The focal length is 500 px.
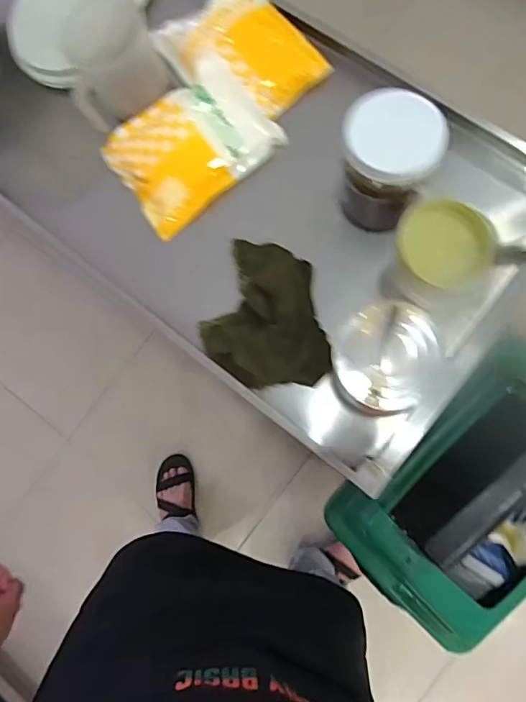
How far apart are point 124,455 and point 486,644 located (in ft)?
3.730

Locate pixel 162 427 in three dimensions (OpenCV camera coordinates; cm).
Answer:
(-30.9, 23.4, 154.1)

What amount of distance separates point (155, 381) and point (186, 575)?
965mm

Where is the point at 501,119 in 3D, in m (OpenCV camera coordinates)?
(0.714, -0.693, 1.508)

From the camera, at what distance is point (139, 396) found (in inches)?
61.24

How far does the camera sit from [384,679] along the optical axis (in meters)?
1.370

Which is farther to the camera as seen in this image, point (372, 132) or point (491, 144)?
point (491, 144)

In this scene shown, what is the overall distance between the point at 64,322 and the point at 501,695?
1.593 meters

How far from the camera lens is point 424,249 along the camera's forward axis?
1.420 feet

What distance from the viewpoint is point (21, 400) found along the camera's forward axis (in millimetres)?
1587

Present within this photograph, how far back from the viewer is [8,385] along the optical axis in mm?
1576

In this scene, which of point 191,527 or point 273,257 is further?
point 191,527

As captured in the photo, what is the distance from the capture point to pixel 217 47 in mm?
599

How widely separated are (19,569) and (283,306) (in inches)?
54.13

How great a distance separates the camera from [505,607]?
28.67 inches

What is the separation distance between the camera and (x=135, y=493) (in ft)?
5.034

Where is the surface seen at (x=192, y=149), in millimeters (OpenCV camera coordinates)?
(-83, -235, 587)

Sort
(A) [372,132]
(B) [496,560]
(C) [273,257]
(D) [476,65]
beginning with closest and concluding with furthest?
(A) [372,132] < (C) [273,257] < (B) [496,560] < (D) [476,65]

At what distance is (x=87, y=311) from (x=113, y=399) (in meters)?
0.286

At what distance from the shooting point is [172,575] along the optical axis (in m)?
0.629

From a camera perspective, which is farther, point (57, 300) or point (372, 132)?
point (57, 300)

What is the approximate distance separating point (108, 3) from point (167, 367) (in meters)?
1.086

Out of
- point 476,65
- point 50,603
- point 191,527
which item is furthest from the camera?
point 476,65
